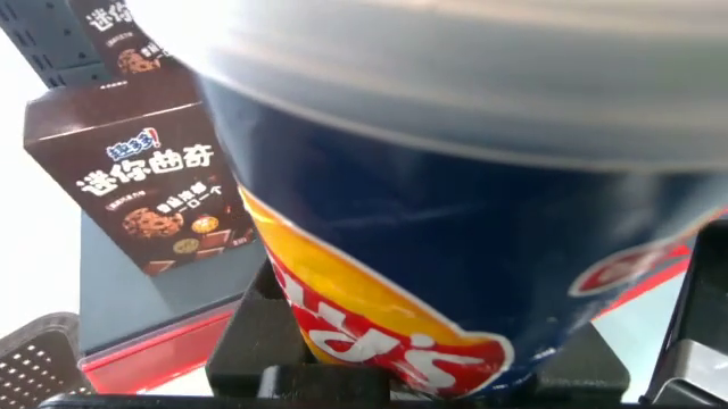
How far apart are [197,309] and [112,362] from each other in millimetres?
62

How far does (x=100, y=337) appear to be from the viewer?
262 mm

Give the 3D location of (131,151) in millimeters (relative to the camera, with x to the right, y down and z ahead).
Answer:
(-145, -36, 231)

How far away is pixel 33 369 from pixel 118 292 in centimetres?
21.2

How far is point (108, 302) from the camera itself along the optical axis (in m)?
0.28

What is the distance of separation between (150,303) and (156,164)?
111mm

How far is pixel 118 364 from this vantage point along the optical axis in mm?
253

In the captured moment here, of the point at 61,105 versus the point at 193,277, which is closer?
the point at 61,105

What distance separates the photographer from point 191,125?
23.5 centimetres

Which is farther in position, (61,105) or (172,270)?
(172,270)

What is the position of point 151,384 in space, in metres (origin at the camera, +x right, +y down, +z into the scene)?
(-0.154, 0.128, 0.268)

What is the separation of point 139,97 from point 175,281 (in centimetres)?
14.1

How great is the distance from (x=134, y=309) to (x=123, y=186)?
0.316 feet

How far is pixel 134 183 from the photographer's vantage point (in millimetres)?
246

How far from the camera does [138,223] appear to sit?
10.47 inches

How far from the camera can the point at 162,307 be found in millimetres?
278

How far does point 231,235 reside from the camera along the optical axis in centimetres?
30.6

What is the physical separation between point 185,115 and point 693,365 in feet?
1.80

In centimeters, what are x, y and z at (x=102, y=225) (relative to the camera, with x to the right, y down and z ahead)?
(-18.2, 1.1, 25.8)

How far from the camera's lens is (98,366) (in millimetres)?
249
